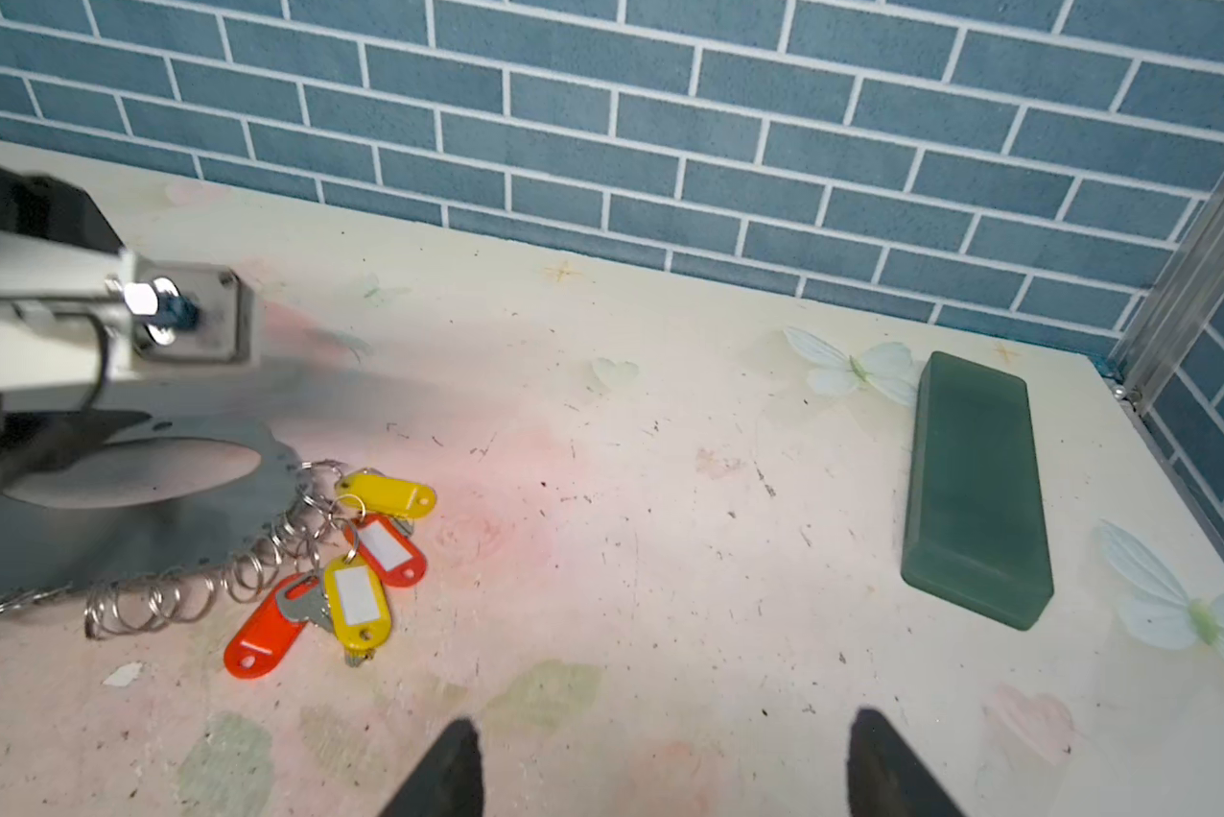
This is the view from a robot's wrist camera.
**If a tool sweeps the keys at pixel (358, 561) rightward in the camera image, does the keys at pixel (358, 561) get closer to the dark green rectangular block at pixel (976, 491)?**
Yes.

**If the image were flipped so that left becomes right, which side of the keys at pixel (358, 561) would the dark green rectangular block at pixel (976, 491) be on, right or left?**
Left.

